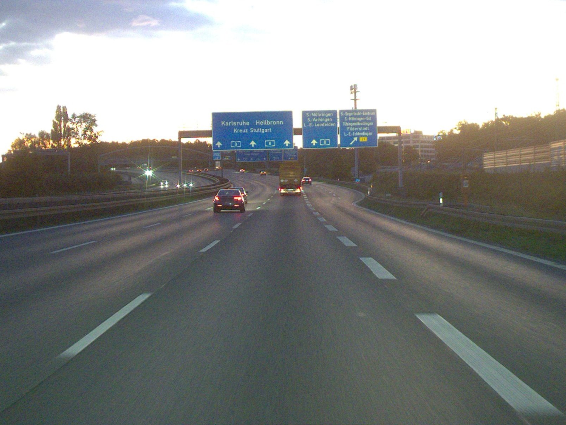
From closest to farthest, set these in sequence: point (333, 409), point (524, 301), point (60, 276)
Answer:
1. point (333, 409)
2. point (524, 301)
3. point (60, 276)

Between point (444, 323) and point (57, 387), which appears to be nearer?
point (57, 387)

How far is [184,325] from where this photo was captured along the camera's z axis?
43.6 feet

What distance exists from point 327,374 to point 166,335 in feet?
9.71

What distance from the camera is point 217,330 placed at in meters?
12.9

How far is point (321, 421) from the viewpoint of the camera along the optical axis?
7.90m

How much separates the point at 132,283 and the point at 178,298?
233 centimetres

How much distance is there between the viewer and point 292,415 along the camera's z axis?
807cm

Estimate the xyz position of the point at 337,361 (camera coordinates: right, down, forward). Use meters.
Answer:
(0.48, 1.30, 10.63)

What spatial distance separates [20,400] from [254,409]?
1.69 metres

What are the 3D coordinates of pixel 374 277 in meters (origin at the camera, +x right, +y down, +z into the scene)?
(1.53, 1.08, 20.31)

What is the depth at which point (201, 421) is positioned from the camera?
25.8ft

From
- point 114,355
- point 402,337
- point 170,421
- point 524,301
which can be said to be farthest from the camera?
point 524,301

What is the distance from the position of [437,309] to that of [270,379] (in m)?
5.94

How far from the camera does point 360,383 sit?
9.50 metres

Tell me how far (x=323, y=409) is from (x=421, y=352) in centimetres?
309

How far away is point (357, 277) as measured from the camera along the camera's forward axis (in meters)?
20.3

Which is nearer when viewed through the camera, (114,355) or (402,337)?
(114,355)

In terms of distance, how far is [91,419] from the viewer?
792 cm

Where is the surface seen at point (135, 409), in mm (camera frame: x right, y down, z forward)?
(-1009, 1339, 8323)

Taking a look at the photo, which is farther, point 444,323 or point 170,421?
point 444,323

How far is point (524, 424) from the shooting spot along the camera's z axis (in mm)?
7733

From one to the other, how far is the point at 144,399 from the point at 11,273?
12797 millimetres
